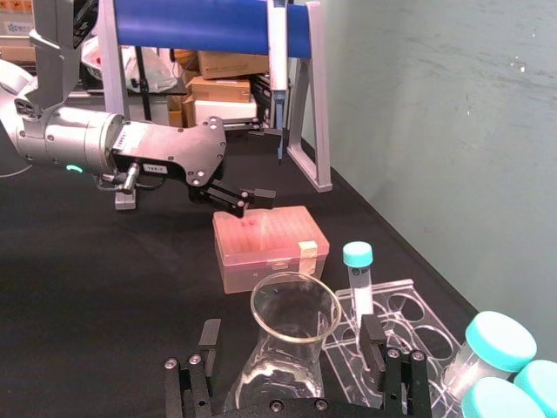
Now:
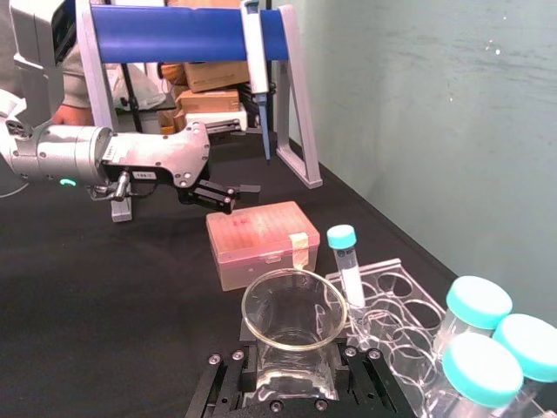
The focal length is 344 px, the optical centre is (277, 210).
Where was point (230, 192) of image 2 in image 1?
[244, 195]
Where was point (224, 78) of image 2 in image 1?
[237, 68]
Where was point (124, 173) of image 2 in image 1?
[135, 165]
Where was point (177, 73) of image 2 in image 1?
[190, 58]
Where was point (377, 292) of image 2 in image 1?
[386, 312]
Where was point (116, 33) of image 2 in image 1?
[135, 14]
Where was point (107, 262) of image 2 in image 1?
[107, 252]
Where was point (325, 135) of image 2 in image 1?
[334, 135]
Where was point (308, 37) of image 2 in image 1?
[327, 35]
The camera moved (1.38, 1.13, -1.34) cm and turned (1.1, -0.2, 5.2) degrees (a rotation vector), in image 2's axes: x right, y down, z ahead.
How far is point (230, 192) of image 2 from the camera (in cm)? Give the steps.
In image 1: (244, 195)
Lens distortion: small
Corrected for the turn = (244, 195) rotated by (-1.1, 0.2, -5.2) degrees = (244, 205)
Shift in x = 244 - 230 = 14 px
Pixels from centre = 244 - 277 = -33 px
Depth = (focal length * move right - pixels from centre * move ahead) / shift = (344 * 1.38 - (-33) * (-1.34)) / 14 = (474.72 - 44.22) / 14 = 430.5 / 14 = 30.8 cm
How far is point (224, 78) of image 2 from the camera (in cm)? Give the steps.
In image 1: (237, 68)
Lens distortion: small
Corrected for the turn = (237, 68) rotated by (-1.1, 0.2, -5.2) degrees = (226, 80)
Shift in x = 226 - 224 = 2 px, too small to triangulate
Depth ~ 182.9 cm
